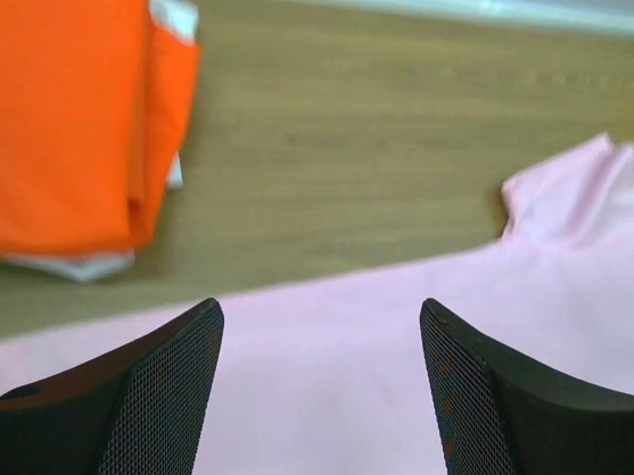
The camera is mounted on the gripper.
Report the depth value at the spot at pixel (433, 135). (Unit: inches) 14.5
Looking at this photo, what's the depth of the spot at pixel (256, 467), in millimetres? 274
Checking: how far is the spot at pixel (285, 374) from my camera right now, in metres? 0.293
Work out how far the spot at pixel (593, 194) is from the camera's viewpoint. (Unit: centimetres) 38.6
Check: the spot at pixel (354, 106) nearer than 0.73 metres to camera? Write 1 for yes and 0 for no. 1
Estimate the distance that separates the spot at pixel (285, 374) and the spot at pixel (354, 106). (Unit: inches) 8.4
